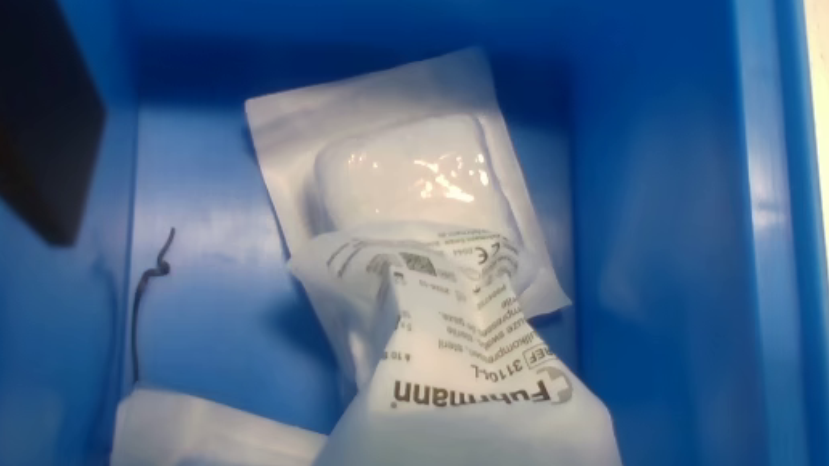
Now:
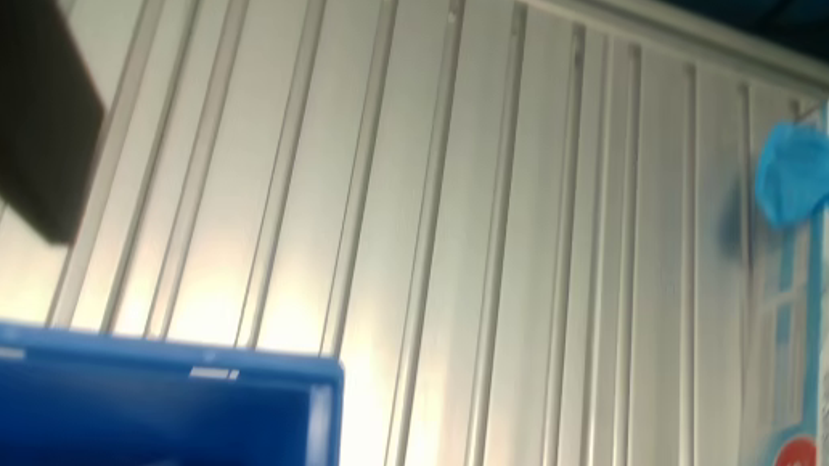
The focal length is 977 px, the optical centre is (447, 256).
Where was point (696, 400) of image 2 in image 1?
out of view
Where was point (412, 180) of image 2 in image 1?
out of view
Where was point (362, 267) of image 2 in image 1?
out of view
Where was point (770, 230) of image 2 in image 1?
out of view
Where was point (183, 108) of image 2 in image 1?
out of view
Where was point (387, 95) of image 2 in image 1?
out of view
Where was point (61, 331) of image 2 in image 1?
out of view
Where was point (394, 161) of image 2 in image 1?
out of view
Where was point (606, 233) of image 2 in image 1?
out of view
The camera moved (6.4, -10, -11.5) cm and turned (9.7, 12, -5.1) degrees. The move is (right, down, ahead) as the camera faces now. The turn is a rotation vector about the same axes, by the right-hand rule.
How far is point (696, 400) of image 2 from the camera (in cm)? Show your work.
Match in image 1: out of view, so can't triangulate
Estimated depth: about 53.8 cm
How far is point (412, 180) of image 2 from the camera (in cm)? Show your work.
Match in image 1: out of view, so can't triangulate
Estimated depth: about 52.0 cm
